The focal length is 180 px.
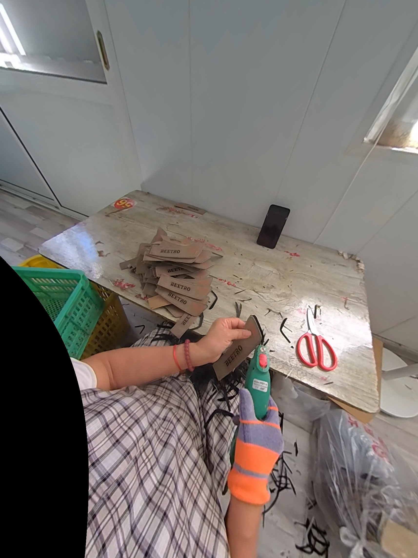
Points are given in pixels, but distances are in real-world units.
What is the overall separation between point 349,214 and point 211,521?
912 mm

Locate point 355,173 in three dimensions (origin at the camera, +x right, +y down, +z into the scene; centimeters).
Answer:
(49.6, -35.7, 59.8)

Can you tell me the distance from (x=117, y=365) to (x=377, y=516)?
0.857 metres

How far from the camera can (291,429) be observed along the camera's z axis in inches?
32.59

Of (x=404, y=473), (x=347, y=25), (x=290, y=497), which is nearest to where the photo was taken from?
(x=347, y=25)

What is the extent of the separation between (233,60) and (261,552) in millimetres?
1991

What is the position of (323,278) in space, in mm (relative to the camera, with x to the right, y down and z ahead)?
(450, -1, 690)

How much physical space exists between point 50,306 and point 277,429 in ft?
2.956

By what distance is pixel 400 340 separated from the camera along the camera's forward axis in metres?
1.017

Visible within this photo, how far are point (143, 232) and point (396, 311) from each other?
133.8 cm

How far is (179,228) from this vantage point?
2.795ft

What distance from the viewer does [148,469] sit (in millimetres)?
221

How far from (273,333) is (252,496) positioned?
34.8 centimetres

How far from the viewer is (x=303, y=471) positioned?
0.736m

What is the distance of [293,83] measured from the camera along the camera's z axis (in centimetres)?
97.6

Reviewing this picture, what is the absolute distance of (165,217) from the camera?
894mm

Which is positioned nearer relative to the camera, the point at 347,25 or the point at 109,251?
the point at 347,25

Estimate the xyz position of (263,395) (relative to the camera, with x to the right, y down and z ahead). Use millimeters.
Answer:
(93, 201, 304)

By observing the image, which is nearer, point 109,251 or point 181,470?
point 181,470

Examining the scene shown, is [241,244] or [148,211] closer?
[241,244]

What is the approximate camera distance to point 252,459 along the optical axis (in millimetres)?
261

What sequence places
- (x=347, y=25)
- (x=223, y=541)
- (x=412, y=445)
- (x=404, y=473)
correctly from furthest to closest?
(x=412, y=445) → (x=404, y=473) → (x=347, y=25) → (x=223, y=541)

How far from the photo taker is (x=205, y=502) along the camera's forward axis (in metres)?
0.248
